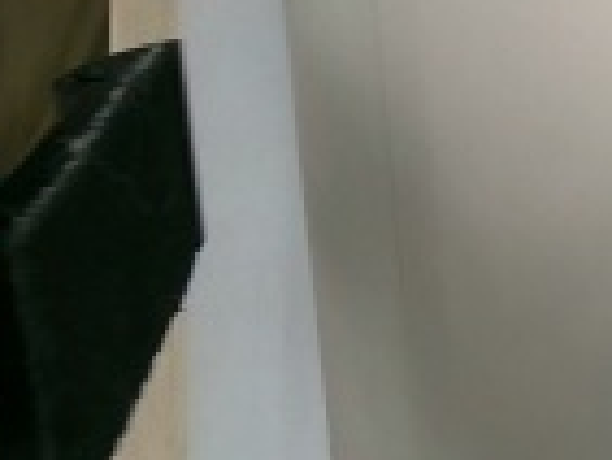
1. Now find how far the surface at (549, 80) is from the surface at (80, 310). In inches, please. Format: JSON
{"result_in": 1.8}
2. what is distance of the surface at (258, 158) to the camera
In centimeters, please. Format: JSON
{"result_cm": 24.0}
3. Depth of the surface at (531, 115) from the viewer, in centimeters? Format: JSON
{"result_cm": 8.4}
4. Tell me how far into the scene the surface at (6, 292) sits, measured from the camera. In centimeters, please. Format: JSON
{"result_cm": 7.3}
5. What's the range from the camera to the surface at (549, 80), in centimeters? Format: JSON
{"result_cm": 8.7}
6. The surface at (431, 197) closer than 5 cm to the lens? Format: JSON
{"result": false}
